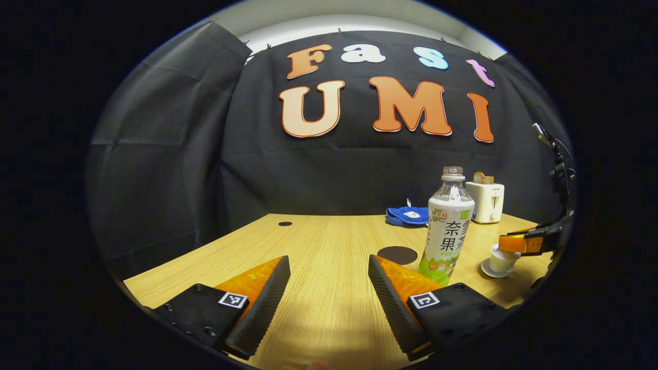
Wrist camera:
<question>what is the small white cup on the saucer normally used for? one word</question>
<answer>drinking</answer>
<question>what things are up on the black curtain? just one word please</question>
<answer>letters</answer>
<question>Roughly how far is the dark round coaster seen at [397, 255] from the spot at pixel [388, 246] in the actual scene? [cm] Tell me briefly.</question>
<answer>I get 5.5 centimetres.</answer>
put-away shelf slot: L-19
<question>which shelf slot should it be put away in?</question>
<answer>it should go in slot L-19.</answer>
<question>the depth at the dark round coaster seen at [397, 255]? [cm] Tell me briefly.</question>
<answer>Maybe 34.3 centimetres.</answer>
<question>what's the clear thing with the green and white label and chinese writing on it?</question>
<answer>it's a plastic drink bottle.</answer>
